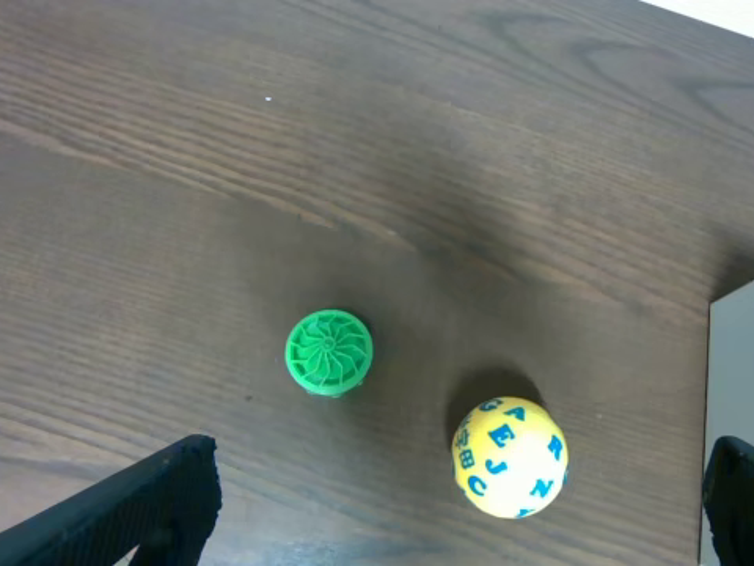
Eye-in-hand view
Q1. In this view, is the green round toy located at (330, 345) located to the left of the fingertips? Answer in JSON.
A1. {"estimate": true}

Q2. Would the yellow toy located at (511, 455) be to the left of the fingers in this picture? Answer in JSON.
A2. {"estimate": false}

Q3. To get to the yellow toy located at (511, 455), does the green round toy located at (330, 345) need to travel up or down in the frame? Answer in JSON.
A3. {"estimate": "down"}

